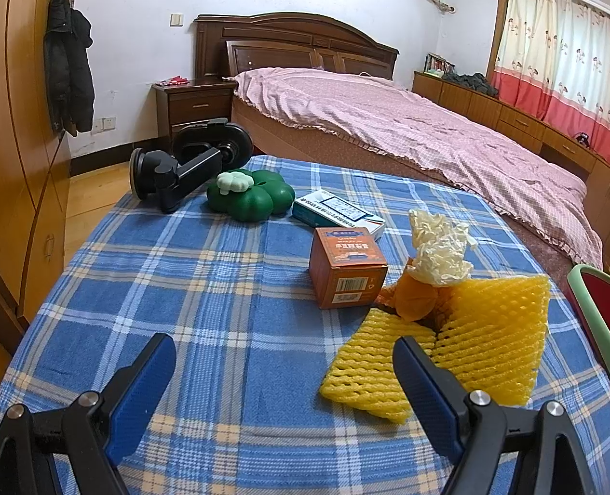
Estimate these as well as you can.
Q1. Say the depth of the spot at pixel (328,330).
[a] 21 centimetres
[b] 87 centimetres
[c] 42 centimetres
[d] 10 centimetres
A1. [a]

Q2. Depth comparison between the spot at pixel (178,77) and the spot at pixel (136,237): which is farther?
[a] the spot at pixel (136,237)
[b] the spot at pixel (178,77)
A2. [b]

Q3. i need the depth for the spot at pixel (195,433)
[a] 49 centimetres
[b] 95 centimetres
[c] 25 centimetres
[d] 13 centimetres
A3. [d]

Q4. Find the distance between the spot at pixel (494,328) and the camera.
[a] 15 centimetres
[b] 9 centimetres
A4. [a]

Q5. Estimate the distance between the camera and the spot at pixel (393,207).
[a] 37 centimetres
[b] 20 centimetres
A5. [a]

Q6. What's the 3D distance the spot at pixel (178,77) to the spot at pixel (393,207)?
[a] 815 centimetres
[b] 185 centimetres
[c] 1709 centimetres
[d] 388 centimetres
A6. [b]

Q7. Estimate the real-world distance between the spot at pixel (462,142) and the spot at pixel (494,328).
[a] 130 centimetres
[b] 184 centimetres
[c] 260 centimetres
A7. [a]

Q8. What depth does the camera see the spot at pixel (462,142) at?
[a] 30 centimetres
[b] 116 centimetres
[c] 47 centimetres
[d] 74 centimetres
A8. [b]

